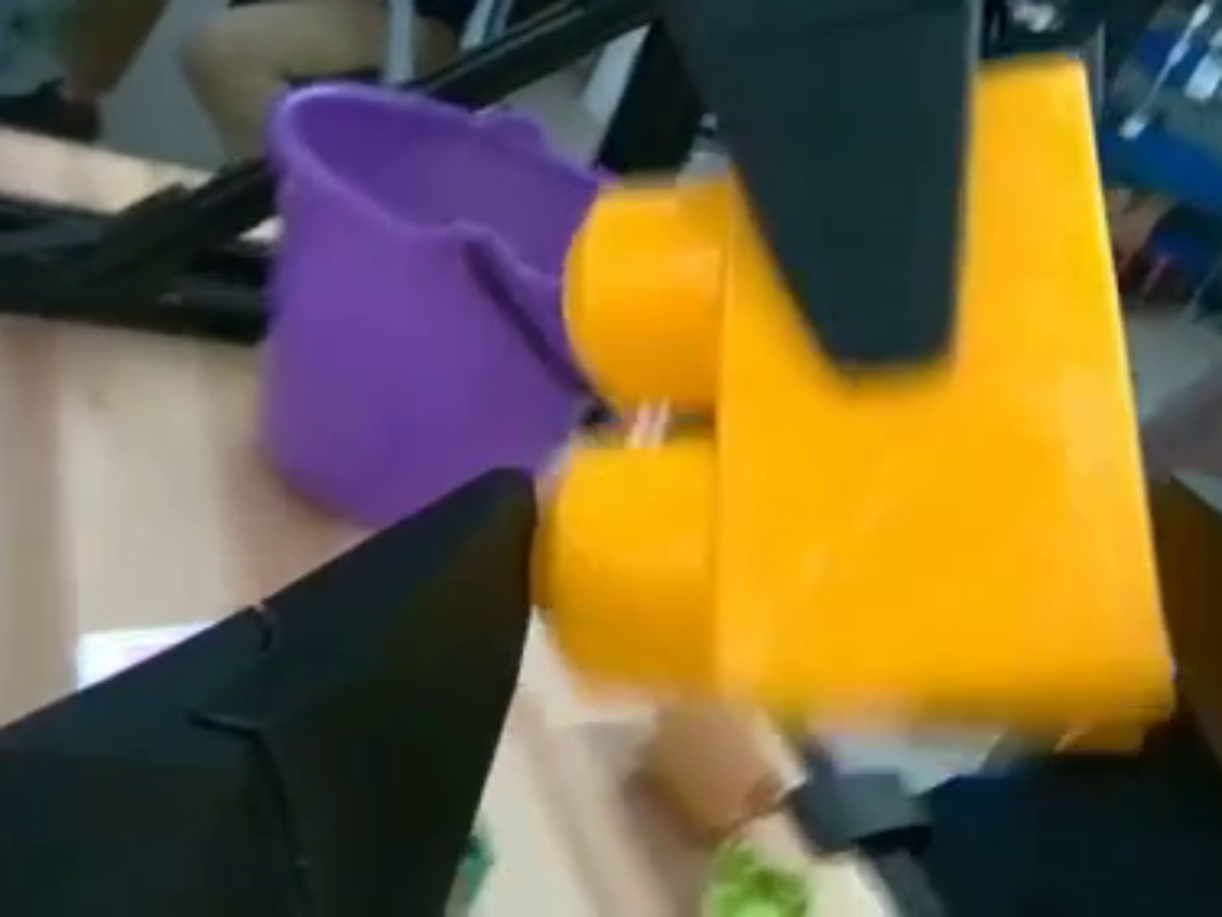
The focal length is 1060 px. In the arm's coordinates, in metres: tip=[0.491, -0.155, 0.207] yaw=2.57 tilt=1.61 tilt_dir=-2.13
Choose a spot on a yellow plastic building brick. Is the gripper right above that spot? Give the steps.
Yellow plastic building brick: pixel (866, 557)
Spot straight below the gripper: (857, 525)
Gap right in the image ~ -0.002 m
Gap up in the image ~ -0.013 m
Image right, in the arm's axes = (cos(yaw), sin(yaw)) = (cos(2.57), sin(2.57)) = (-0.841, 0.541)
Image up, in the arm's axes = (-sin(yaw), cos(yaw)) = (-0.541, -0.841)
Move = gap right * image right + gap up * image up = -0.002 * (-0.841, 0.541) + (-0.013) * (-0.541, -0.841) = (0.009, 0.010) m
Goal = tip + move = (0.491, -0.155) + (0.009, 0.010) = (0.500, -0.145) m
Length of the move = sqrt(0.009**2 + 0.010**2) = 0.013 m
Lined up (within 0.02 m)? 0.013 < 0.02, so yes
